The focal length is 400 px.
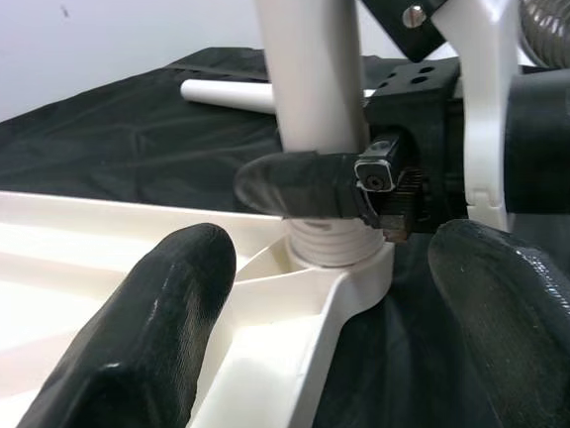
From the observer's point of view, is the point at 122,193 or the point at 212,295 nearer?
the point at 212,295

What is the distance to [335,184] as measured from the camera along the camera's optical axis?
14.1 cm

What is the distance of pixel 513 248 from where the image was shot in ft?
0.235

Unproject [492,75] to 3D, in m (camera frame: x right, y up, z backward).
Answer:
(0.056, 0.037, -0.106)

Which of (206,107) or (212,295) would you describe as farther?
(206,107)

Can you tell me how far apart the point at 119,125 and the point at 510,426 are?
0.465m

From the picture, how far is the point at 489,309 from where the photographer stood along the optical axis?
74mm

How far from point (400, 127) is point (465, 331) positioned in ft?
0.231

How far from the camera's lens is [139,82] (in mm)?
582

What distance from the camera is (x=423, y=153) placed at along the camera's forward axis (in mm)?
128

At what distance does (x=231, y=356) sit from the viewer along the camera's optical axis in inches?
7.11

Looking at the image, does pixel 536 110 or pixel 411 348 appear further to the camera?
pixel 411 348

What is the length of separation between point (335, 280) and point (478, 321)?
108 millimetres

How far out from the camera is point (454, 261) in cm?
8.8

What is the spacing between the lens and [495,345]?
0.237 feet

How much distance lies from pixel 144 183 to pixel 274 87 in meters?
0.204

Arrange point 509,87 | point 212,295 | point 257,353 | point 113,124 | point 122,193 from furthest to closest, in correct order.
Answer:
point 113,124 → point 122,193 → point 257,353 → point 509,87 → point 212,295

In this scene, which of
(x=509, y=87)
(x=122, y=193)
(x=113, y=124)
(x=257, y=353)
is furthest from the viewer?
(x=113, y=124)

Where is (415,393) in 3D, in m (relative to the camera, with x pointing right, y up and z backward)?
(0.054, -0.074, -0.164)

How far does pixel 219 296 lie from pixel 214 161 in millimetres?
261

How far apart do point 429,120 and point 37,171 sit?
398 millimetres

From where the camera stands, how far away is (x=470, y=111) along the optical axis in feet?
0.368

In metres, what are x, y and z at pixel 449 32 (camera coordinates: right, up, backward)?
(0.044, 0.048, -0.105)
